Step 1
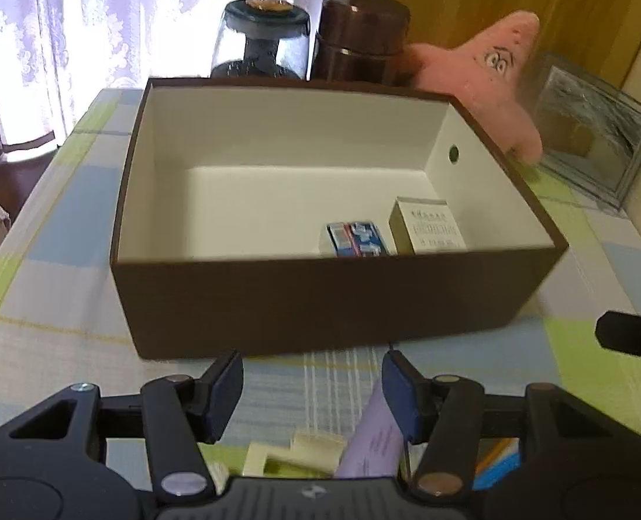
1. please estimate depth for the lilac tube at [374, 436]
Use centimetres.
26.7
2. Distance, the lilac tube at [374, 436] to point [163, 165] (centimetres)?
36.6
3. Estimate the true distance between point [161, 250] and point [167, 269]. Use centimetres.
16.3
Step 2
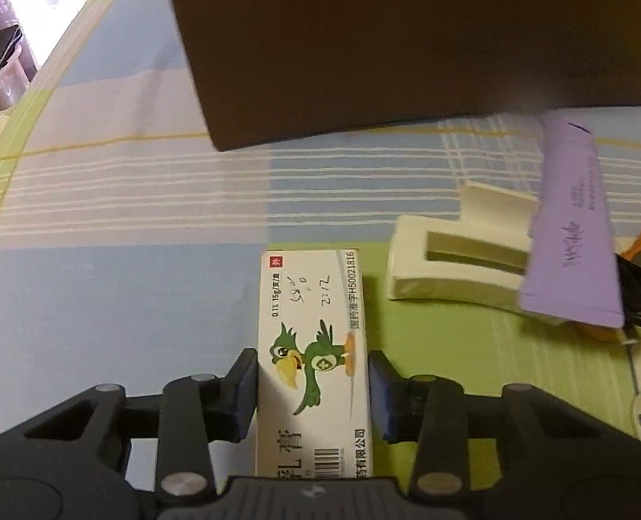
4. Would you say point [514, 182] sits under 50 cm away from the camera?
Yes
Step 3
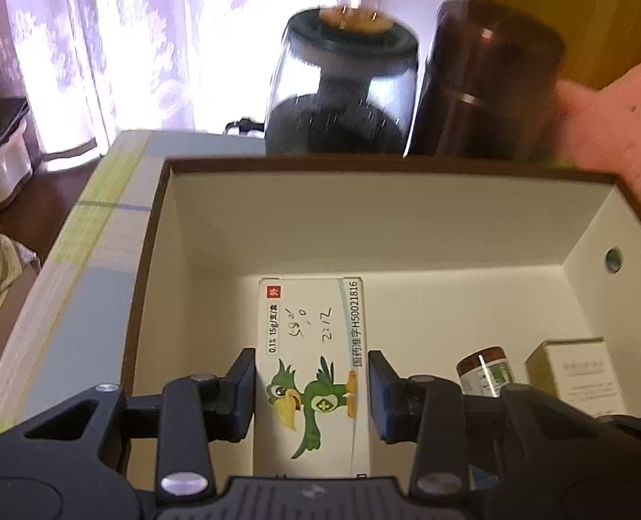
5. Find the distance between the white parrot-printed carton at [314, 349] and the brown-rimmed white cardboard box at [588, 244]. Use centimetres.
31.0
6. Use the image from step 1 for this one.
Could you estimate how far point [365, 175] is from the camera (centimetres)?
52.6
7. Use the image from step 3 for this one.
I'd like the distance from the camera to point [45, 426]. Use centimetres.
7.2
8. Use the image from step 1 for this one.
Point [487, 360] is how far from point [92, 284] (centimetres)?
36.5
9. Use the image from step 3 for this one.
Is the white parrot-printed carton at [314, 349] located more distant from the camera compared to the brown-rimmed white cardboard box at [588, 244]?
No
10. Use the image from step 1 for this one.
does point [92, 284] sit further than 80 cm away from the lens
No
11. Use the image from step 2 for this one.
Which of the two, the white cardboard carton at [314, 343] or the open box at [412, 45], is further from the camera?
open box
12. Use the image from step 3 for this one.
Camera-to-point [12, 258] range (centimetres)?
70.1
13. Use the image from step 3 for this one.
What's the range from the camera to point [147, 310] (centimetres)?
19.4
